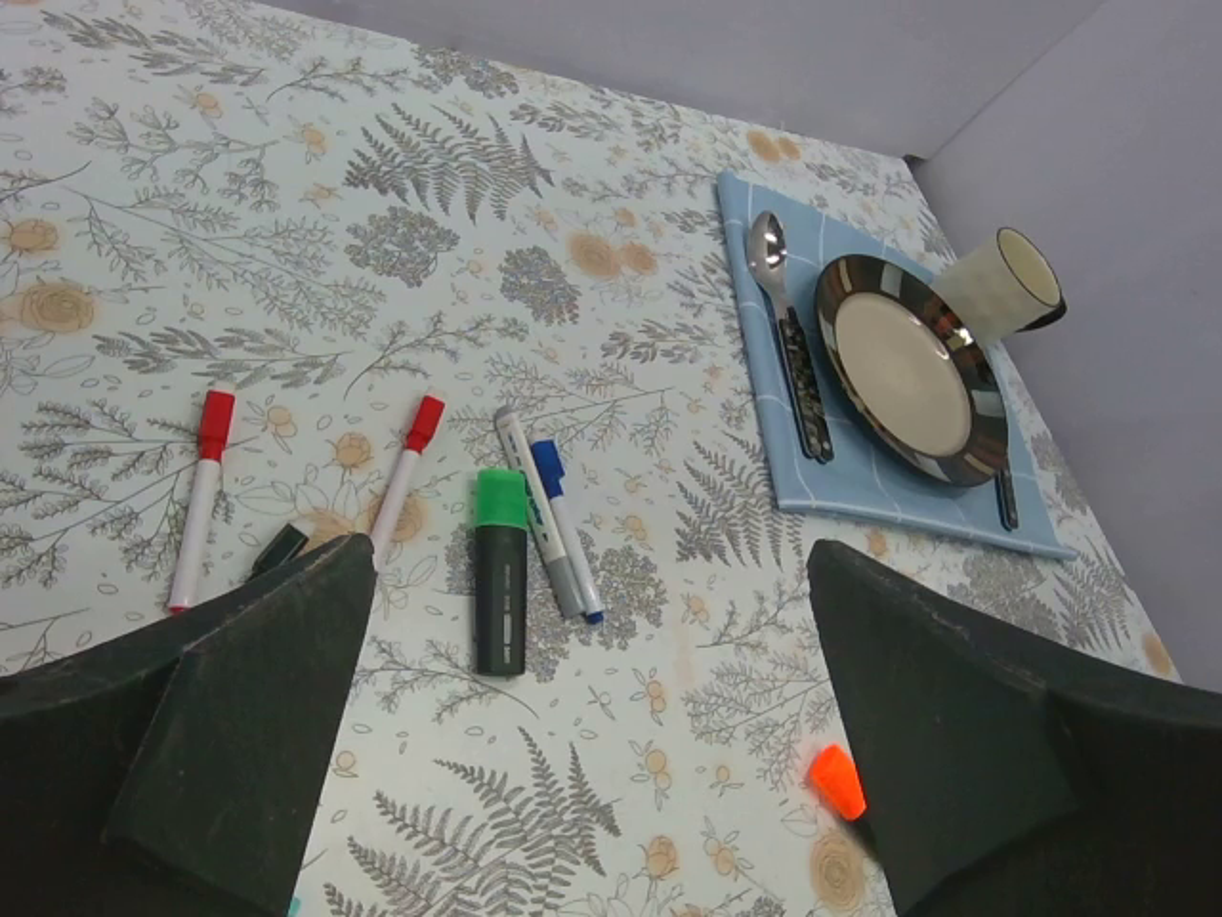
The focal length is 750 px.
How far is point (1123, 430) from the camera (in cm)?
74.2
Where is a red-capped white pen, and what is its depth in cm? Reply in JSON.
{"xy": [218, 402], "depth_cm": 33.8}
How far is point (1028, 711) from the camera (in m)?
0.075
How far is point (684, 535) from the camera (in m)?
0.457
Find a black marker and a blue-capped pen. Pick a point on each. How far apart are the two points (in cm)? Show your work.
Black marker: pixel (499, 488), depth ≈ 38.8 cm
Blue-capped pen: pixel (545, 449), depth ≈ 41.7 cm
Difference in the image plane ≈ 3.0 cm
Depth difference = 41.7 − 38.8 = 2.9 cm
Total distance = √(difference in the image plane² + depth difference²) = √(3.0² + 2.9²) = 4.2 cm
